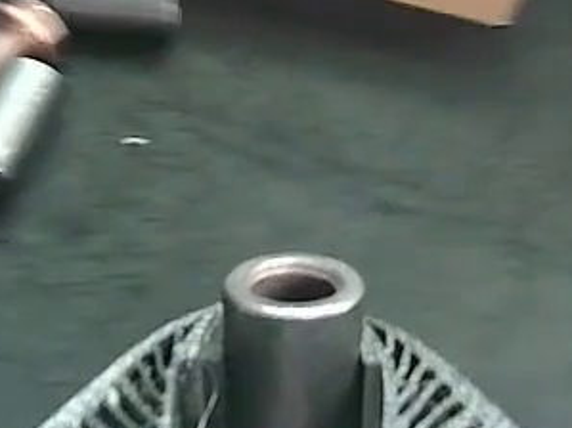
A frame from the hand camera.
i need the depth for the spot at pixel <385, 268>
24.1 cm
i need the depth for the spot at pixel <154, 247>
23.7 cm
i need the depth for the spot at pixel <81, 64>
26.3 cm
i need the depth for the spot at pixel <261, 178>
25.1 cm
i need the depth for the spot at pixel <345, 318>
11.5 cm
